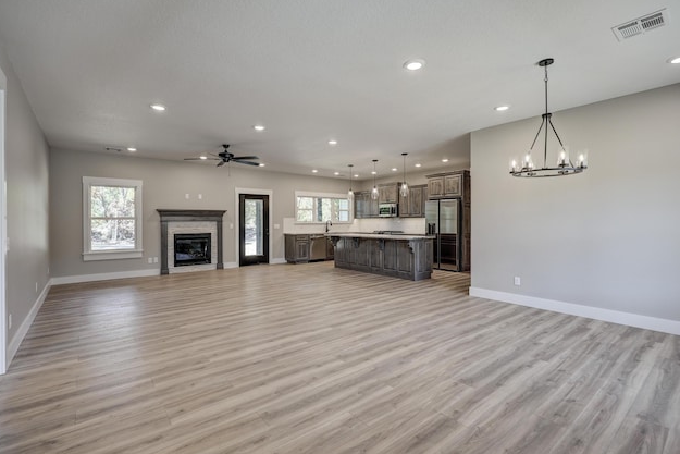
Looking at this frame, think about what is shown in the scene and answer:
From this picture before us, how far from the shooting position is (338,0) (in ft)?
7.18

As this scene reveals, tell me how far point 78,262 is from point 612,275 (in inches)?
366

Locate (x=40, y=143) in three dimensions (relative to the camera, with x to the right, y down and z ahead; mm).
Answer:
(-4791, -1342, 5262)

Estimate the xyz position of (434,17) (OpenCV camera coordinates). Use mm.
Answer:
(687, -1515, 2374)

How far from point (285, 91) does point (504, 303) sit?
430cm

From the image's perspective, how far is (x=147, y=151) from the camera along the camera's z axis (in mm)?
7025

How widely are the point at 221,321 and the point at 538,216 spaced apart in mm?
4552

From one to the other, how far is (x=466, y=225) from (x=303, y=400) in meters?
6.90

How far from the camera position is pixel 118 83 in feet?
11.6

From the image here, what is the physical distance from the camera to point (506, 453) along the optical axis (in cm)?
178

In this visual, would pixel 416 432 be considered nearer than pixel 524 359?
Yes

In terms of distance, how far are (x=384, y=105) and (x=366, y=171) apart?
565cm

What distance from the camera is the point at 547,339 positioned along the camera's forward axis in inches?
137

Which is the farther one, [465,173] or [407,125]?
[465,173]

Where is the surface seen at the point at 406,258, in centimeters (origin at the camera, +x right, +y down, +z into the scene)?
(142, 67, 702)

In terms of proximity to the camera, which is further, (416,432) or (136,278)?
(136,278)

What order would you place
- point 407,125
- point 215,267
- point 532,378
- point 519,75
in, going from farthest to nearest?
point 215,267 → point 407,125 → point 519,75 → point 532,378

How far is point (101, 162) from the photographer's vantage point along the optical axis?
23.5 feet

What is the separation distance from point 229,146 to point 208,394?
5.09 m

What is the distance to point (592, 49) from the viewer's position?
2839 millimetres

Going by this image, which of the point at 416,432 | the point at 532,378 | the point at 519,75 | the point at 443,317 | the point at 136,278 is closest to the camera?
the point at 416,432

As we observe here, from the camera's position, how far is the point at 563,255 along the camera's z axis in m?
4.46

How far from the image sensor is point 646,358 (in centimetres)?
298
